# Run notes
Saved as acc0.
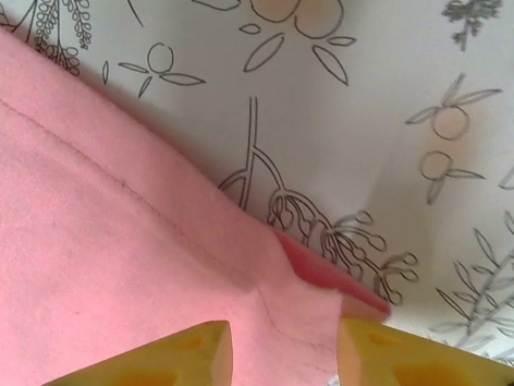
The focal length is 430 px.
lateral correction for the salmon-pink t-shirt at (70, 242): Left
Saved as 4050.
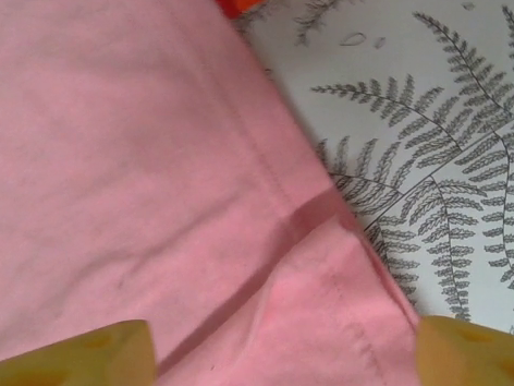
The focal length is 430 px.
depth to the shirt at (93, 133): 174 millimetres
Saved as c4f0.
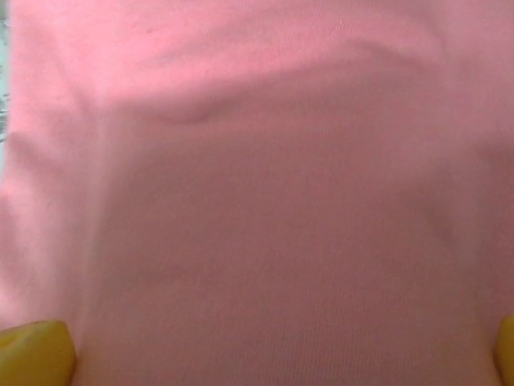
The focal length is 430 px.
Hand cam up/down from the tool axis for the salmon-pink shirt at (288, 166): Up
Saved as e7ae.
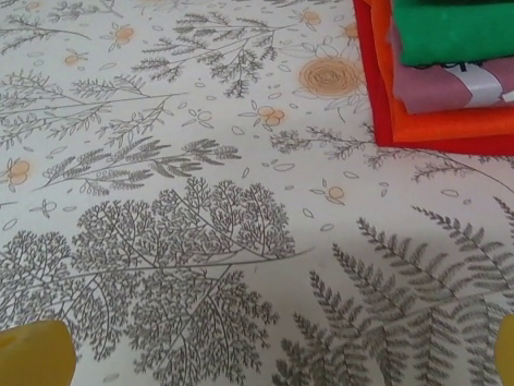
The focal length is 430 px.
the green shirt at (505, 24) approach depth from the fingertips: 131 millimetres
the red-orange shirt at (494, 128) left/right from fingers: Right by 107 millimetres
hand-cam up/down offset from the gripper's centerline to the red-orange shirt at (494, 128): Up by 4 millimetres
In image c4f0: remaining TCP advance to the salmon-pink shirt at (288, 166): 28 millimetres
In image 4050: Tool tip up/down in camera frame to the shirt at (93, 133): Up
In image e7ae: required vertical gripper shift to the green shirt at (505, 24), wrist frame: Up by 53 millimetres
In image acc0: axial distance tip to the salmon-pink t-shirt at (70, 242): 30 millimetres
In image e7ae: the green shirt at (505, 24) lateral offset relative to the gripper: Right by 102 millimetres
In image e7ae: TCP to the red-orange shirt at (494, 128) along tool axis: 130 millimetres
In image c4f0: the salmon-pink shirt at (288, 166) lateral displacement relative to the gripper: Right by 1 millimetre
